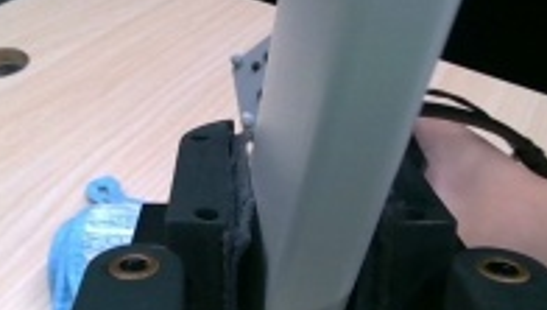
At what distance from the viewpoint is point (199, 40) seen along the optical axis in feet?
1.862

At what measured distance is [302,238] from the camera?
0.072 metres

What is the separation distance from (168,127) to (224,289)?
1.281 feet

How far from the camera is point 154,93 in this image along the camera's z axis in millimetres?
494

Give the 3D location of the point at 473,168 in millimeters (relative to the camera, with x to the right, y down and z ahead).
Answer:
(89, 6, 279)

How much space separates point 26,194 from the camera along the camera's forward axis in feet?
1.285

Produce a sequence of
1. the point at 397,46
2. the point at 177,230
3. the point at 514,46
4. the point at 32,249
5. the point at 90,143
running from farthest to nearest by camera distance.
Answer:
the point at 514,46, the point at 90,143, the point at 32,249, the point at 177,230, the point at 397,46

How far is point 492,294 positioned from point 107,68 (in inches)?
19.12

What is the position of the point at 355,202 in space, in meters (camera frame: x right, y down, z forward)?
(0.009, 0.005, 0.069)

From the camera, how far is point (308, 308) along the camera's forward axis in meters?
0.079

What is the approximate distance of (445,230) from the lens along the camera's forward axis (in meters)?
0.080

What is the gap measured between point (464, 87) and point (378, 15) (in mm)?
517

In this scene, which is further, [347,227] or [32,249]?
[32,249]

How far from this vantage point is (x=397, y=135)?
0.211 feet

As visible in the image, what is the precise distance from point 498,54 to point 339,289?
3.493 feet

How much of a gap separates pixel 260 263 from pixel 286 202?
0.045 ft

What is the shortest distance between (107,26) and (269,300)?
0.539m

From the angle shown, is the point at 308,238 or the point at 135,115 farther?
the point at 135,115

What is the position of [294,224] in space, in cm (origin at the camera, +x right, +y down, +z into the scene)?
(0.2, 0.8, 7.2)

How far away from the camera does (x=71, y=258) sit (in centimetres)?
31.2

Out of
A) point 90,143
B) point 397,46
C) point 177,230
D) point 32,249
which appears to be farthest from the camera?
point 90,143

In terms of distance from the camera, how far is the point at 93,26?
1.874ft

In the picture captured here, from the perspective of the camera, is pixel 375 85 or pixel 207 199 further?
pixel 207 199
